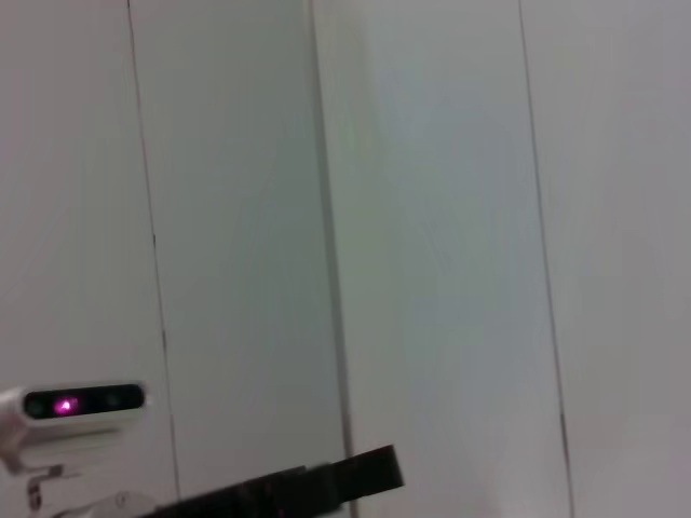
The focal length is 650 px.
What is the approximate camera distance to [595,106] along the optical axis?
504mm

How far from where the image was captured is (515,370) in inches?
26.05

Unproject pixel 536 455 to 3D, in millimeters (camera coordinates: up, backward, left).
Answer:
(-190, -644, -180)

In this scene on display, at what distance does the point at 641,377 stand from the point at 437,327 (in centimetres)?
34.4

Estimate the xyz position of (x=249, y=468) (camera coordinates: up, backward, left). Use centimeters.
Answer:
(-38.9, -123.5, 19.3)

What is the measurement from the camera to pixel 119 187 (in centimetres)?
119.1

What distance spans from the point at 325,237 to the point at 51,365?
1.772 feet

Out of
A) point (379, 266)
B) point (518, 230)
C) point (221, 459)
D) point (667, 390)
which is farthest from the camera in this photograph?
point (221, 459)

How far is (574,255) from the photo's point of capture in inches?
21.70

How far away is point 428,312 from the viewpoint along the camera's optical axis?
0.845 m

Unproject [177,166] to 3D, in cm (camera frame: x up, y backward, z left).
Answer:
(17.7, -121.7, 32.4)

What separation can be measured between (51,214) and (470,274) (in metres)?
0.798

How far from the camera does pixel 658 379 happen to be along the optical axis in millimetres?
481

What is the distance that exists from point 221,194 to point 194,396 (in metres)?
0.380

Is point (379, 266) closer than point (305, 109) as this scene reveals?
Yes

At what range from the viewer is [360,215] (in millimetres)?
1048

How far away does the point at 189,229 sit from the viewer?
4.001 ft

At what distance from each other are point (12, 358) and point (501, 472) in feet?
2.835

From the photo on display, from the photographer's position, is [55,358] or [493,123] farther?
[55,358]

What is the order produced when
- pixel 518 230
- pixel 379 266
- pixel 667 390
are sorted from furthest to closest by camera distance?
1. pixel 379 266
2. pixel 518 230
3. pixel 667 390

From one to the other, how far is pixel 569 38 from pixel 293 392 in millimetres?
901

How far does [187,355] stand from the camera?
121.2cm

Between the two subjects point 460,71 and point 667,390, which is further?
point 460,71
